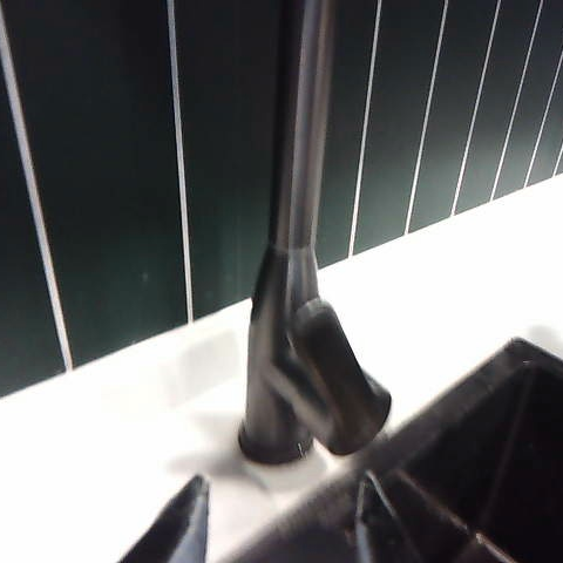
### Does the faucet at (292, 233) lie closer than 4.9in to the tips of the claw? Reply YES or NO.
NO

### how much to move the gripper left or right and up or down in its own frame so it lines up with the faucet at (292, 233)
left 0.5in and down 1.1in

